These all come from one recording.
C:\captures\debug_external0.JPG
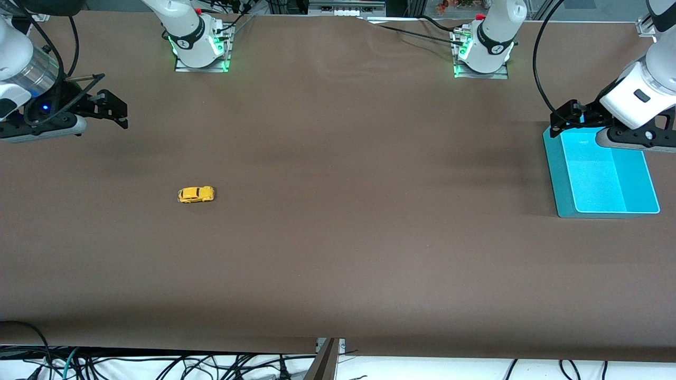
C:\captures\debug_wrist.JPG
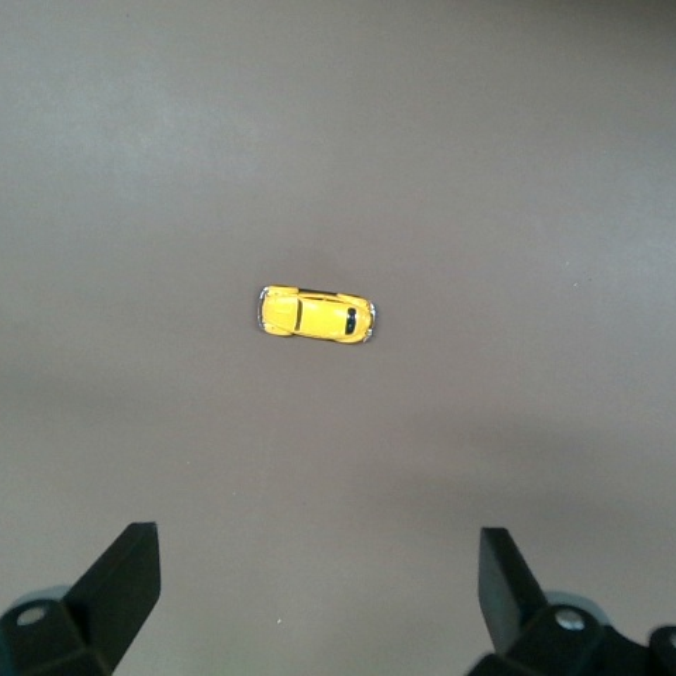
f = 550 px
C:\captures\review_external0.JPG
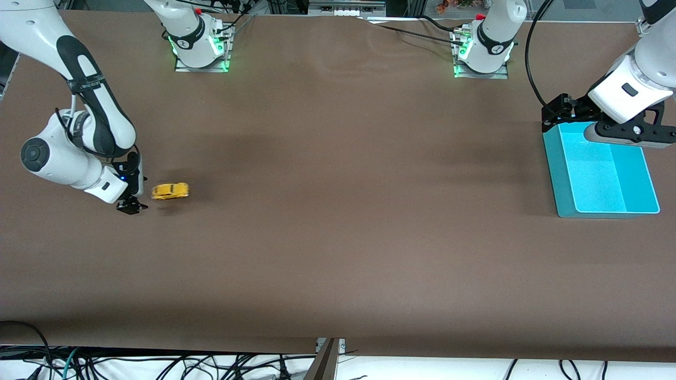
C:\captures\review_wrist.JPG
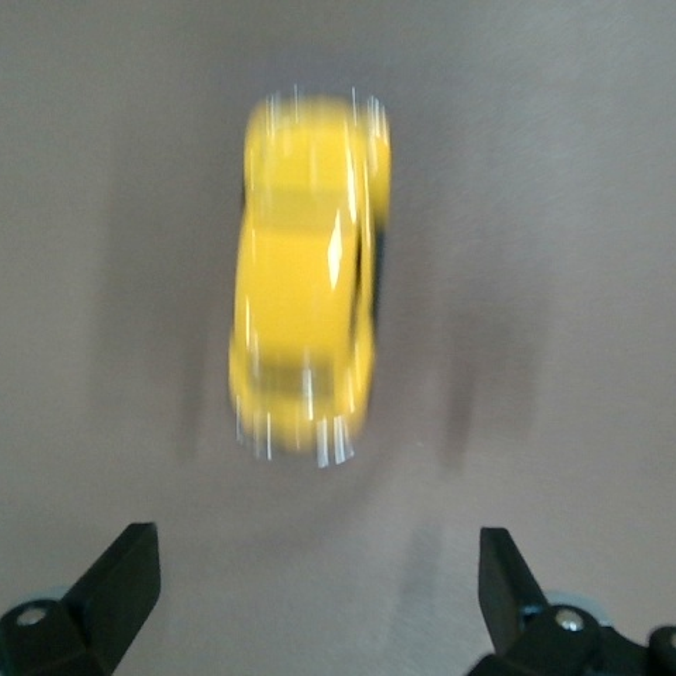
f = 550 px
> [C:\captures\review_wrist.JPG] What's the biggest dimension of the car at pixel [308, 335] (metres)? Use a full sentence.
In the real world, the longest dimension of the car at pixel [308, 335] is about 0.123 m.
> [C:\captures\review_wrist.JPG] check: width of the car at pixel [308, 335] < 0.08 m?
yes
